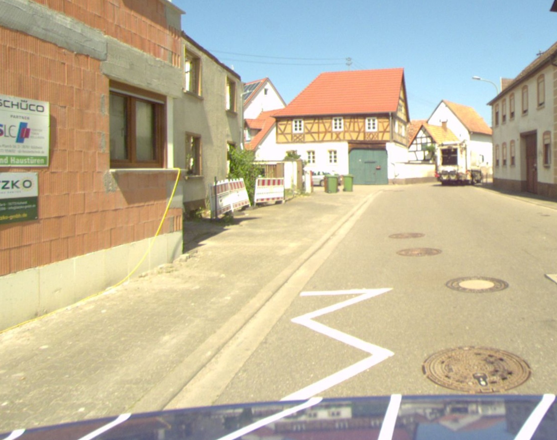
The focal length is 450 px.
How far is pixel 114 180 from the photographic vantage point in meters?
7.13

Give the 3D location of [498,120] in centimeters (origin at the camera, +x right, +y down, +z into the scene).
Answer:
(1514, -675, 2809)

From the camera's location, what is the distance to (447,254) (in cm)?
797

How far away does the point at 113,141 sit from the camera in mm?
7133

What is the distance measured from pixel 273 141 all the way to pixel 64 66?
45.3 m

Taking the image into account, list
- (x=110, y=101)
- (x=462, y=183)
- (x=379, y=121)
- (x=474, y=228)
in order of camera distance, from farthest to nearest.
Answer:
(x=379, y=121), (x=462, y=183), (x=474, y=228), (x=110, y=101)

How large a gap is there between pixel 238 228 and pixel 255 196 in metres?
5.80

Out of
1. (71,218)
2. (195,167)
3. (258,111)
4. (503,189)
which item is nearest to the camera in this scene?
(71,218)

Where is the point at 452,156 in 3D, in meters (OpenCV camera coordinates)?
(13.58, -4.82, 32.73)

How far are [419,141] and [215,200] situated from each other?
36.5 m

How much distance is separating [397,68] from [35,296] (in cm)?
4014

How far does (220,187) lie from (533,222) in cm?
929

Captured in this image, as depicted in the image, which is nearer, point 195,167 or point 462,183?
point 195,167

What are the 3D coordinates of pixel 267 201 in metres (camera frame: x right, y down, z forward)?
(-0.22, -0.76, 18.30)

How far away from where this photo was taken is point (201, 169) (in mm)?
15647

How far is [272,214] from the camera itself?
16417 mm

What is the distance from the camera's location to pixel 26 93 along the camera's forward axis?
17.8ft

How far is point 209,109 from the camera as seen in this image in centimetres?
1623

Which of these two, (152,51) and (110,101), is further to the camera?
(152,51)

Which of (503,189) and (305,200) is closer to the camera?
(305,200)

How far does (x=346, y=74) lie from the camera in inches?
1694

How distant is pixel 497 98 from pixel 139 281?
85.2ft

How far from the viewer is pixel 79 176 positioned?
6254 mm
